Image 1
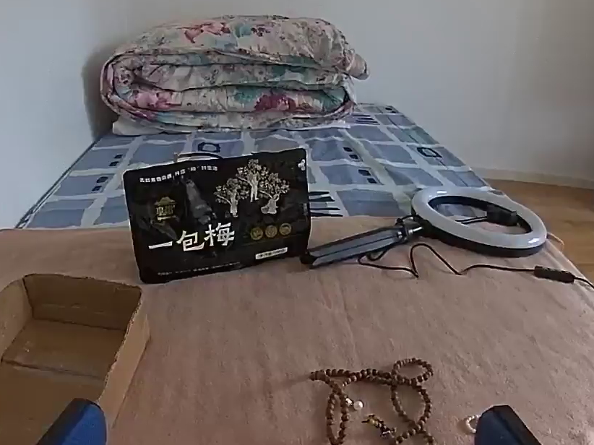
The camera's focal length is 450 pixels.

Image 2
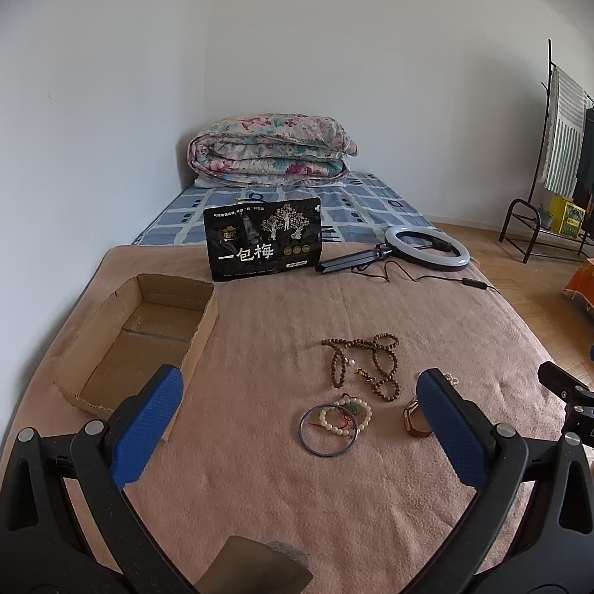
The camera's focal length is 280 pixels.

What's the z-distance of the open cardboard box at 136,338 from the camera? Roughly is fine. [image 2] Roughly 16 inches.
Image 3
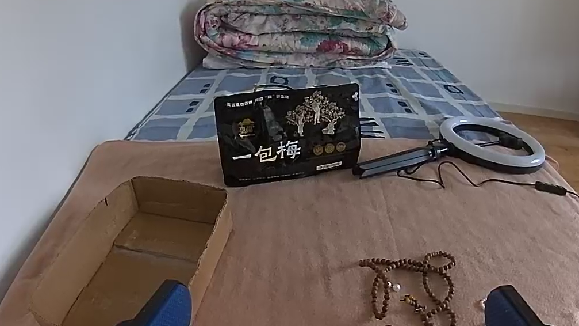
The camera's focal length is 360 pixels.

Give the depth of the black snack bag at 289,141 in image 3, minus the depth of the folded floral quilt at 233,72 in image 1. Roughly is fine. -22 inches.
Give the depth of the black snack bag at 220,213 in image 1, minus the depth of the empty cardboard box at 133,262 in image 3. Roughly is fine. 6 inches.
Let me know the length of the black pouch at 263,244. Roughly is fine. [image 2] Roughly 9 inches.
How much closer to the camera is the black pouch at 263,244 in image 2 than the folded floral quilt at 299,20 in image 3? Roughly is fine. 23 inches.
